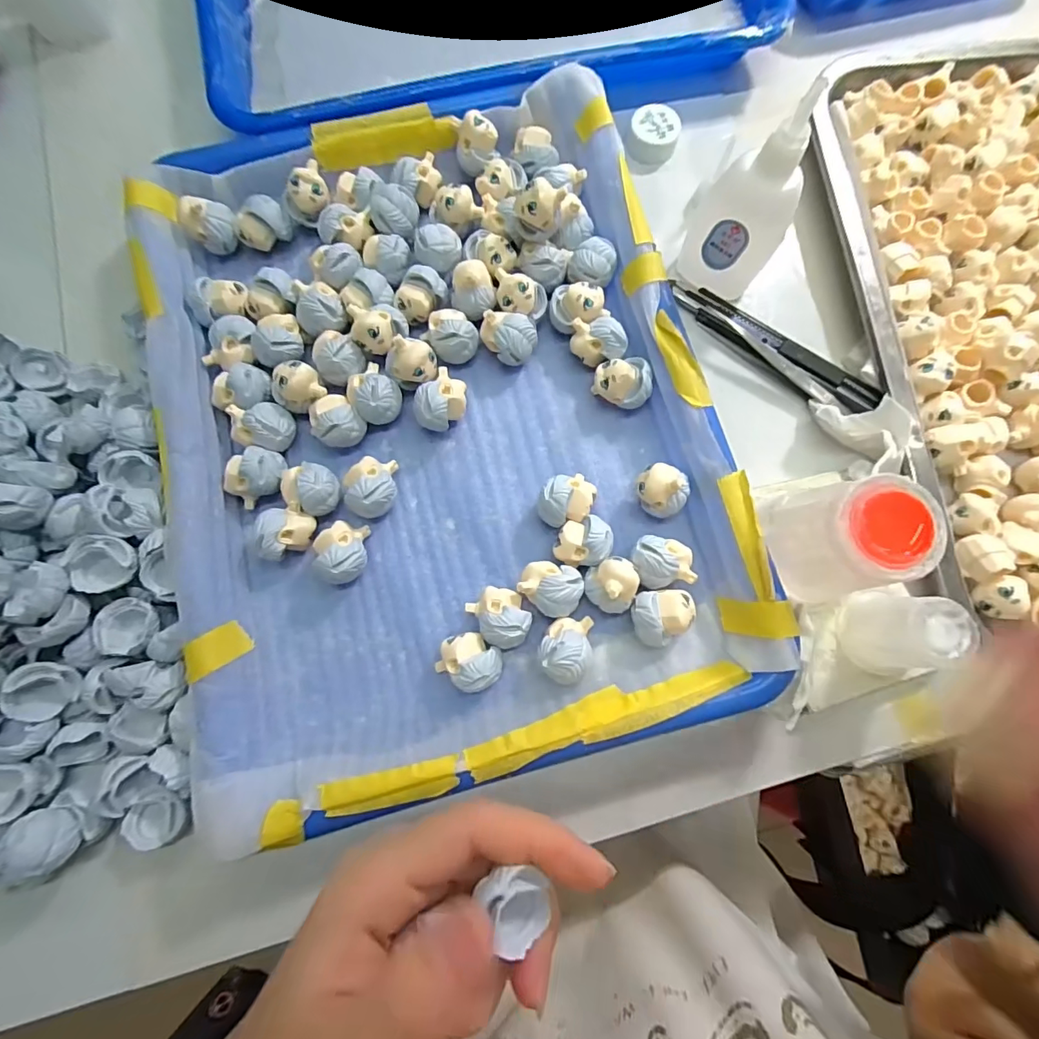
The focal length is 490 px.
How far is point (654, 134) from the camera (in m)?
0.277
